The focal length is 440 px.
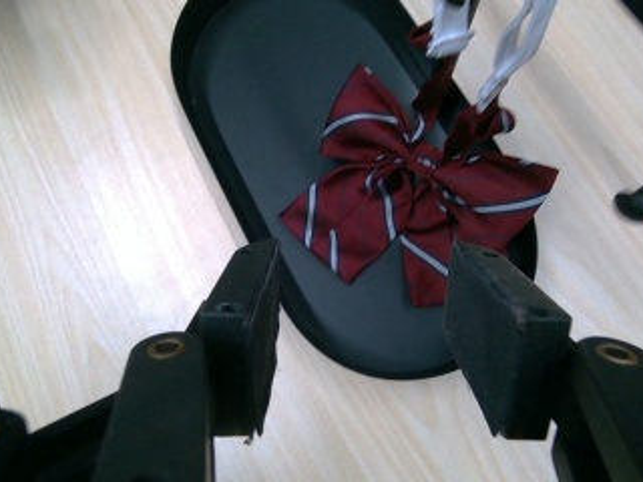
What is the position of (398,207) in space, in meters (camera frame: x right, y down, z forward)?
(0.047, -0.020, 0.268)

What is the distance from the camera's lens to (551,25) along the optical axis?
0.29 meters

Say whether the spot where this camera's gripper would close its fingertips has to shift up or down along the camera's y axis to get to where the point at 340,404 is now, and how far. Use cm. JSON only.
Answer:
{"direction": "down", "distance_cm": 8.9}

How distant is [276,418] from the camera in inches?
10.27

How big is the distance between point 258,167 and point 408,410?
0.18 m

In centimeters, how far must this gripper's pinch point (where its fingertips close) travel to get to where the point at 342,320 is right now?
16.0

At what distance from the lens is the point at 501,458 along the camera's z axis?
25.1cm

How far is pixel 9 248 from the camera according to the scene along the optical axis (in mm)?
295

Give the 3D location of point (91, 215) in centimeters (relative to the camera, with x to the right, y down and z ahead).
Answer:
(-15.7, -1.7, 29.5)

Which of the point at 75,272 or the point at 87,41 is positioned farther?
the point at 87,41

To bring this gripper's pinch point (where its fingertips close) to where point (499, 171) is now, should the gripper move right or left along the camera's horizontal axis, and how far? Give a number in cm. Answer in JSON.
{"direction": "right", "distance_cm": 8.6}

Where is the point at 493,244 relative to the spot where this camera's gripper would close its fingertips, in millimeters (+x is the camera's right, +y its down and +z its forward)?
(88, -7, 132)

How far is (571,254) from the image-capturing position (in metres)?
0.27

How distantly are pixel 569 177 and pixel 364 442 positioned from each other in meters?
0.21

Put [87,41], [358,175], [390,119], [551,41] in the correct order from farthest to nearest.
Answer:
1. [87,41]
2. [551,41]
3. [358,175]
4. [390,119]

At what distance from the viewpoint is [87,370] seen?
27.5 centimetres

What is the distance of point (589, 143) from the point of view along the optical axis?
0.916 ft

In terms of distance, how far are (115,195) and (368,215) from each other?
0.17 meters

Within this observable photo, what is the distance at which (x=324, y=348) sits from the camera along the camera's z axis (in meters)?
0.26

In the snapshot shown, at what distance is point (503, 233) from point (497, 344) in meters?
0.18

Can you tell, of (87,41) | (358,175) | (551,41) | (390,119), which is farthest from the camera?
(87,41)

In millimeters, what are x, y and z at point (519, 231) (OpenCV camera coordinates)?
(117, -5, 257)

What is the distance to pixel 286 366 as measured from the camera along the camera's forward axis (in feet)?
0.87

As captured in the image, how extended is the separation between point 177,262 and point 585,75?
0.30 metres

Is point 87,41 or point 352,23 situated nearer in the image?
point 352,23

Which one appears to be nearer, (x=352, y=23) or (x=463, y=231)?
(x=463, y=231)

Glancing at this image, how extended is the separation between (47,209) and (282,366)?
19.5 cm
